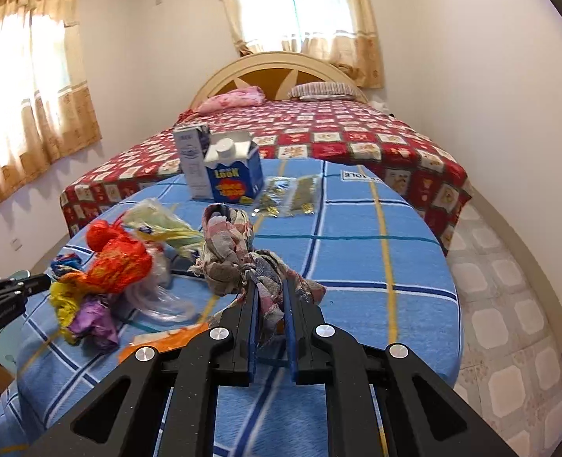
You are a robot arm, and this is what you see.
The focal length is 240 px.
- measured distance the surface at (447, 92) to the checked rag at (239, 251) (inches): 91
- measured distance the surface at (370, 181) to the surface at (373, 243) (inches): 6
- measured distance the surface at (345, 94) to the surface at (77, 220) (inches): 88
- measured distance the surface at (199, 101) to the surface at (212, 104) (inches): 23
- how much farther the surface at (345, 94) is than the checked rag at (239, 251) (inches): 69
